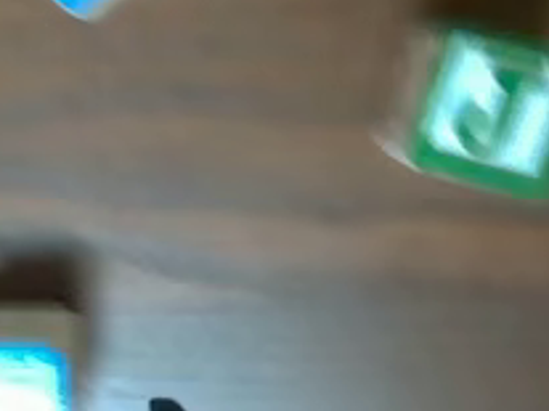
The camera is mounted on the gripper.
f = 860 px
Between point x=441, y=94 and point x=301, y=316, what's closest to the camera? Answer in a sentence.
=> Out of point x=441, y=94 and point x=301, y=316, closest to the camera is point x=441, y=94.
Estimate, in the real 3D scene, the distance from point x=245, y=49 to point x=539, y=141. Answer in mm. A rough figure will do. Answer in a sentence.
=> The distance separating point x=245, y=49 and point x=539, y=141 is roughly 69 mm.
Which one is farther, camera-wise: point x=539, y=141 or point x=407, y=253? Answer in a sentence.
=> Between point x=407, y=253 and point x=539, y=141, the one that lies farther from the camera is point x=407, y=253.
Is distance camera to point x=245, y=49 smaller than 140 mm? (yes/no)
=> no
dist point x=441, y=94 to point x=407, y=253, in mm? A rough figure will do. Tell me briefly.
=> Straight-line distance, point x=441, y=94 to point x=407, y=253: 52 mm.
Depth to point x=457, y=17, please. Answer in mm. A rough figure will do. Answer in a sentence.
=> The range from the camera to point x=457, y=17 is 224 mm.
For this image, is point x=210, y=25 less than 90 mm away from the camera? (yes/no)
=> no
